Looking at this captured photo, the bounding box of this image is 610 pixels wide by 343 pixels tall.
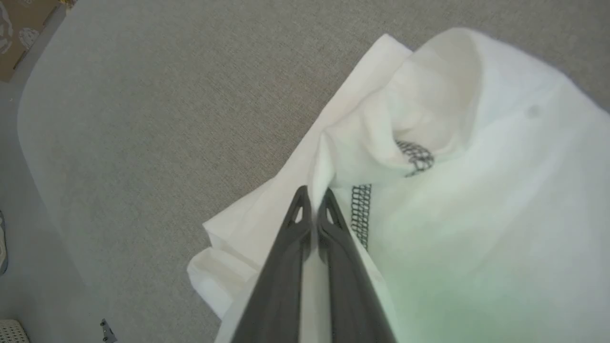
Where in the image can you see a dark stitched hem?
(360, 214)

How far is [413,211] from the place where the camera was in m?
0.137

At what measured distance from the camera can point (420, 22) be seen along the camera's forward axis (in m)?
0.166

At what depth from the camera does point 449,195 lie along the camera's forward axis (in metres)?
0.141

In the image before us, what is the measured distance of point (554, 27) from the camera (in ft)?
0.474

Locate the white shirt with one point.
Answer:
[476, 214]

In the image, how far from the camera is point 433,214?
0.139m
